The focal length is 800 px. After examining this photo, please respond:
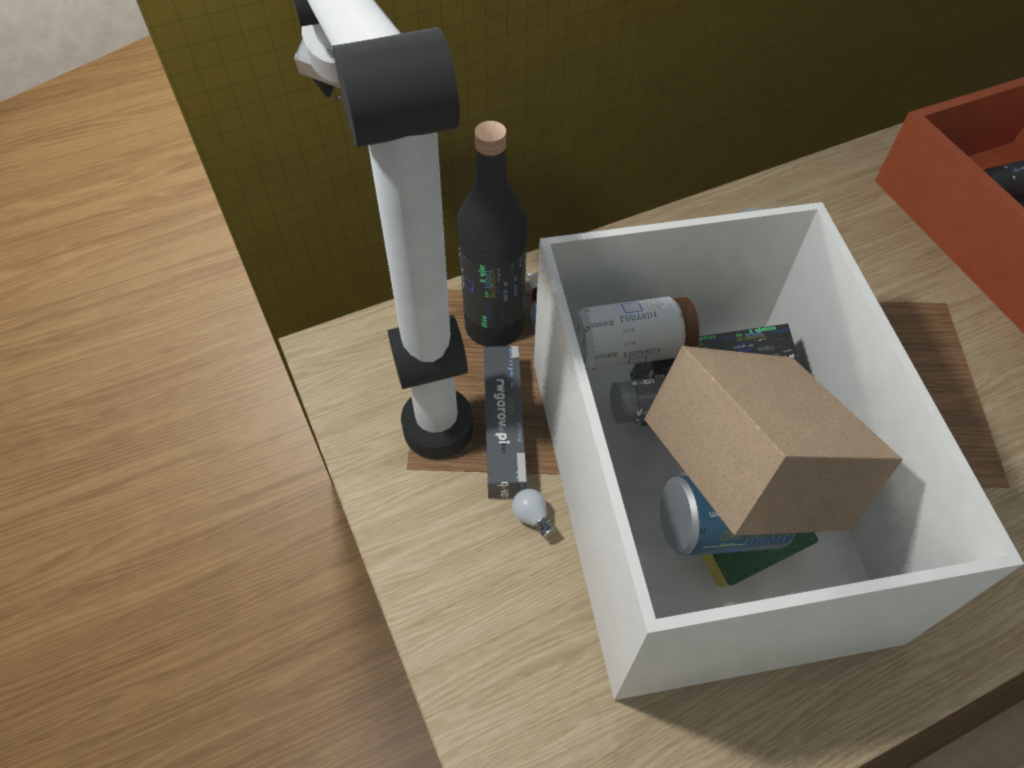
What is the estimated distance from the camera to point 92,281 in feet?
7.090

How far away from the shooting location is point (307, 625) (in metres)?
1.651

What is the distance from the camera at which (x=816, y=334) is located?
0.869 metres

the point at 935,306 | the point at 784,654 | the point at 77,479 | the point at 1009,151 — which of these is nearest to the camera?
the point at 784,654

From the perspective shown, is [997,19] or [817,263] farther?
[997,19]

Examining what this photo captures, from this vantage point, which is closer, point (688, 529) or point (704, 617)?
point (704, 617)

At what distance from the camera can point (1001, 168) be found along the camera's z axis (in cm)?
107.1

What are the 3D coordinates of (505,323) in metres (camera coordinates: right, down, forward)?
(-0.008, -0.073, 0.964)

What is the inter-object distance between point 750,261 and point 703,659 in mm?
429

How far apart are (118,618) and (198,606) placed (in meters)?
0.162

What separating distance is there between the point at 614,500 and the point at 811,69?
3.660 ft

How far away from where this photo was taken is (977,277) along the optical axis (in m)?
1.057

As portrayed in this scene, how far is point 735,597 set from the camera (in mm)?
822

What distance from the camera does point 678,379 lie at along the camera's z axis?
72.7 cm

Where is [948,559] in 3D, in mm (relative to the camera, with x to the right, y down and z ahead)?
(379, 153, 696)

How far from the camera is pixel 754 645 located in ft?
2.238

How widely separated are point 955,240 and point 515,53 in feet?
2.135
